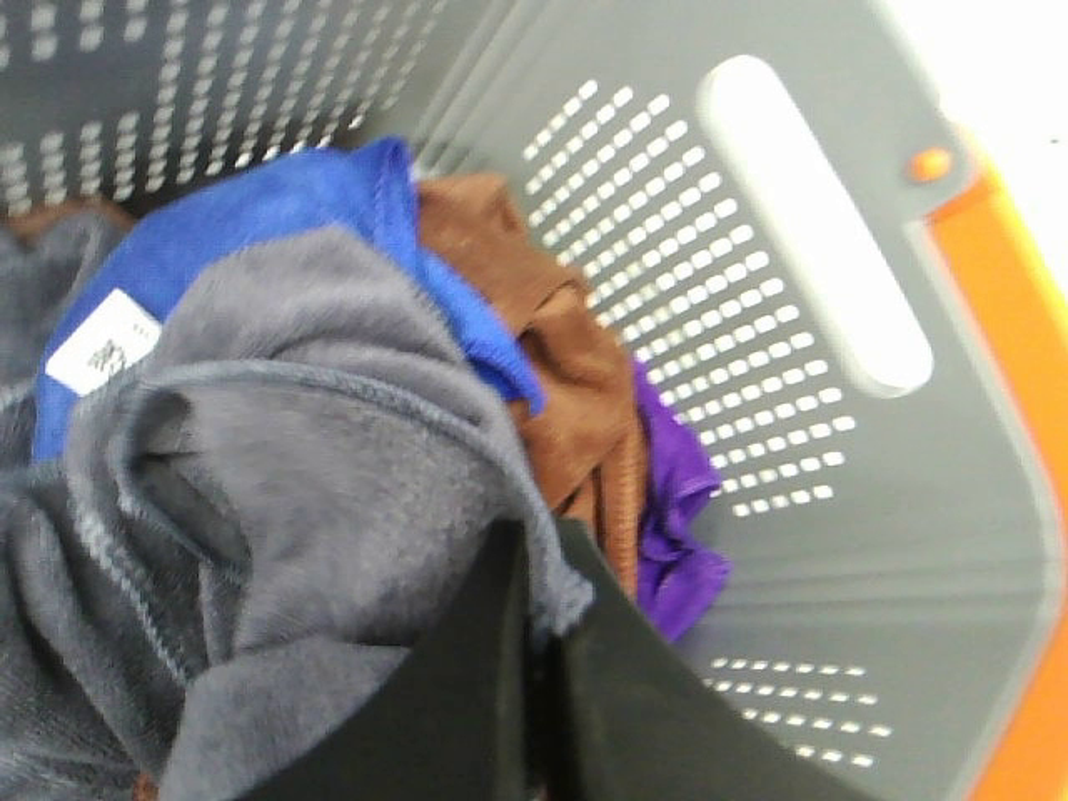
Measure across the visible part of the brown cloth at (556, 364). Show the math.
Physical size ~ 14.7 cm
Endpoints: (466, 176), (637, 534)
Apparent size = sqrt((637 - 466)**2 + (534 - 176)**2) = 397 px
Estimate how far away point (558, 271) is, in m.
0.29
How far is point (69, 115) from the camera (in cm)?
21.4
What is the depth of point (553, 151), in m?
0.31
